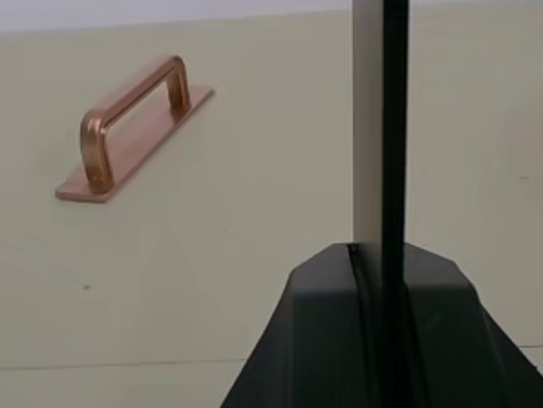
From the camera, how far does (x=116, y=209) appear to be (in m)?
0.326

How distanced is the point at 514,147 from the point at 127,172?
7.25 inches

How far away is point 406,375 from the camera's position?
0.226 ft

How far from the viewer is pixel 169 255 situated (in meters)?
0.290

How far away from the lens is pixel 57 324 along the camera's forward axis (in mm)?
259

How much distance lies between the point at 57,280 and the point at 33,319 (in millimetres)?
23

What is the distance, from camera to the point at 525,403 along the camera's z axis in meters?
0.065

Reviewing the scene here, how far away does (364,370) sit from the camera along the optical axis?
0.069 metres

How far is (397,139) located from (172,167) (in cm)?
29.5

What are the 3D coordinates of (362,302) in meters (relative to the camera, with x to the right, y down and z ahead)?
(0.010, 0.010, 0.076)

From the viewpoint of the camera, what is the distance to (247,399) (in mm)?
70

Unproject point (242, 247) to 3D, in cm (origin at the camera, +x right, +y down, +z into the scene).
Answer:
(-1.1, 1.7, 28.8)

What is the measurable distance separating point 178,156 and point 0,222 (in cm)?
8.9

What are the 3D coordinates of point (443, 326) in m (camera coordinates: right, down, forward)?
(0.017, 0.012, 0.071)

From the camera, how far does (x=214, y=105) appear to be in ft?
1.377

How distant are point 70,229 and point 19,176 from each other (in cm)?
6.6

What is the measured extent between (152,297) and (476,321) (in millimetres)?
207

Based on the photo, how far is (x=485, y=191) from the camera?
11.99 inches
